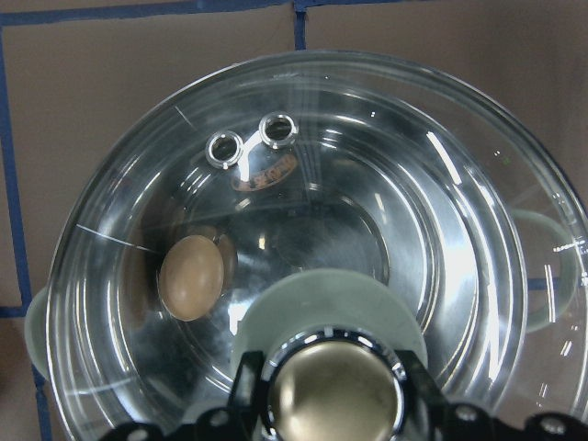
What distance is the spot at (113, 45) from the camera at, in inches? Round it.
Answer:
13 in
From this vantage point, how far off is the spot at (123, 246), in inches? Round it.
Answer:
9 in
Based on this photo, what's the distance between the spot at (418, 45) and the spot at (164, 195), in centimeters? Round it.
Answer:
23 cm
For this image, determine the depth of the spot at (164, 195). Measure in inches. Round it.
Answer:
9 in
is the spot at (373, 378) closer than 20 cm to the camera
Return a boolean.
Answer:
true
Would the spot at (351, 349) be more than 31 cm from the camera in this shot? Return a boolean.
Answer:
false
